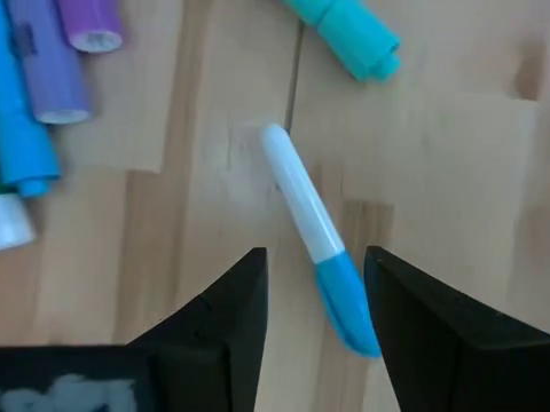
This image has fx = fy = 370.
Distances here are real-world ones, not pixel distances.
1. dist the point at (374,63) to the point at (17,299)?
~160 mm
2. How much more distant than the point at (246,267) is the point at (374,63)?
Roughly 32 mm farther from the camera.
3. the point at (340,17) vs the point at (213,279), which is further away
The point at (213,279) is the farther one.
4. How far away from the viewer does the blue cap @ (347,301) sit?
Depth: 128 mm.
